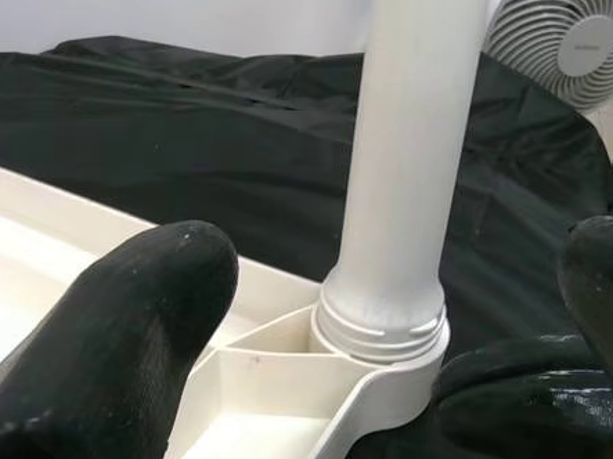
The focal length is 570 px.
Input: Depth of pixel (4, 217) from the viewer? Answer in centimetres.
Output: 33.3cm
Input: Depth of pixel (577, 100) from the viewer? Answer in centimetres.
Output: 72.6cm
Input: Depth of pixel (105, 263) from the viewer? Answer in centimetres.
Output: 7.9cm
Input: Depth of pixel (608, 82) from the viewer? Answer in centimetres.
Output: 71.0cm
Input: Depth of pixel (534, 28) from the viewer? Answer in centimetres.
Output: 65.3cm
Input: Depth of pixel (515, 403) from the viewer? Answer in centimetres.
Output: 14.3cm
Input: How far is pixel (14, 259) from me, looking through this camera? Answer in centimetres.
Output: 31.1cm
